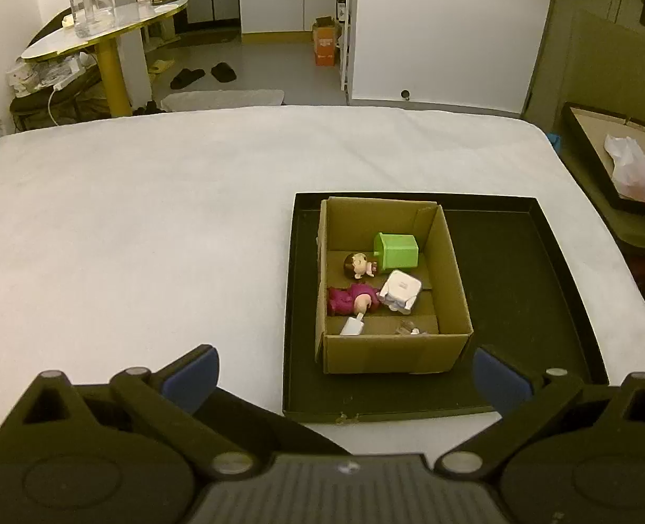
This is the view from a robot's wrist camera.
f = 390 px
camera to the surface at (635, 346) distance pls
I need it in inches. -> 16.7in
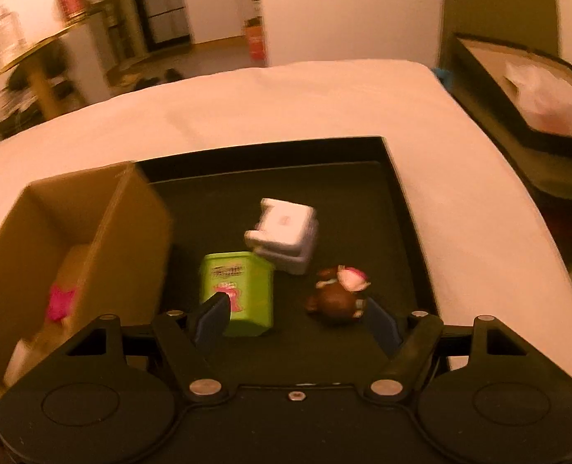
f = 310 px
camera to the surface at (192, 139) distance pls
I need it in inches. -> 16.2in
